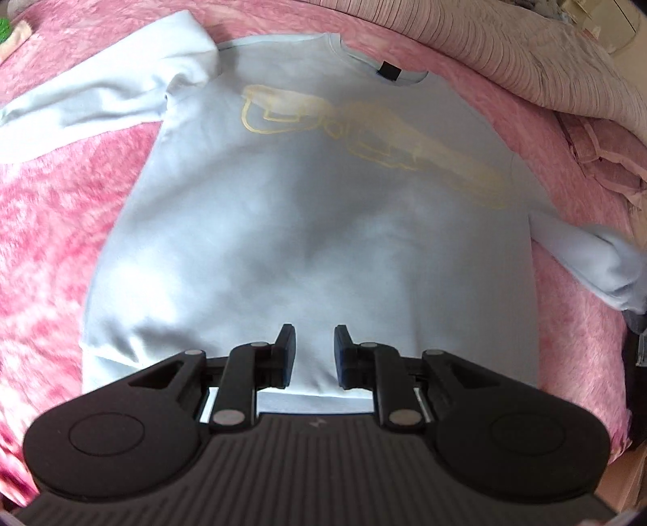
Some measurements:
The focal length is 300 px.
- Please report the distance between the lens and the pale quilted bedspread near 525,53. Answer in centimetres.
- 48.7 cm
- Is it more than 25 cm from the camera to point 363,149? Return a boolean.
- true
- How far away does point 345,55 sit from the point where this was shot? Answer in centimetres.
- 39.8 cm
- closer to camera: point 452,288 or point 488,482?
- point 488,482
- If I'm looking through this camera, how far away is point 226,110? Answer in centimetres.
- 28.4 cm
